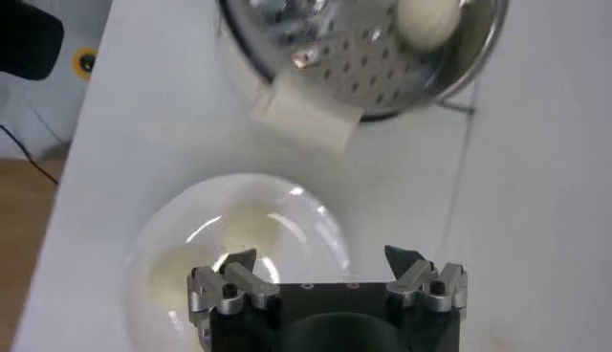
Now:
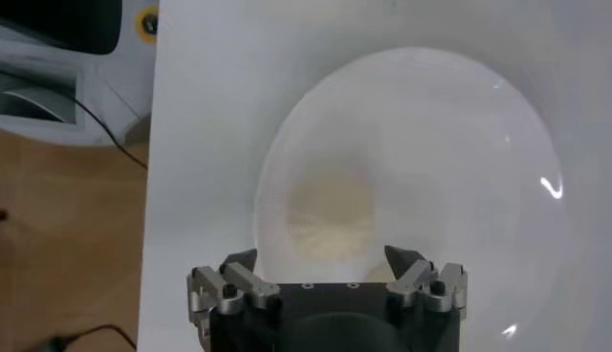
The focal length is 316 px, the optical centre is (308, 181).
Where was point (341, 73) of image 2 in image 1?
[202, 183]
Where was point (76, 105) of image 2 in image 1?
out of view
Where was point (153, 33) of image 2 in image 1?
[88, 70]
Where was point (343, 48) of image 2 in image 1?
[213, 161]
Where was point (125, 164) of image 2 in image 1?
[36, 175]
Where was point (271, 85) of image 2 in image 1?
[154, 180]
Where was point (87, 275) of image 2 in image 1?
out of view
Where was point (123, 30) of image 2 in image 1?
[59, 62]
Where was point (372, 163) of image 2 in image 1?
[220, 242]
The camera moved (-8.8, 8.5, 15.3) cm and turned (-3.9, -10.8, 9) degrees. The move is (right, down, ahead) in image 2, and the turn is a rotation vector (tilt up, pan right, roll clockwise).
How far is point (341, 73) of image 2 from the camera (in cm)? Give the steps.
Match in image 1: (202, 183)
Lens distortion: small
Corrected for the turn = (202, 183) rotated by (3.9, 10.8, -9) degrees = (265, 173)
Shift in y = 173 − 73 = 100 px
Pixels from centre = 173 − 181 = -8 px
Depth = (focal length × move down − pixels from centre × move ahead) / shift = (316 × 8.5 − (-8) × 15.3) / 100 = (2686 − (-122.4)) / 100 = 2808.4 / 100 = 28.1 cm
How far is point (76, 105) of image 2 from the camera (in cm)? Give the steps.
Match in image 1: out of view, so can't triangulate
Depth ≈ 73.8 cm
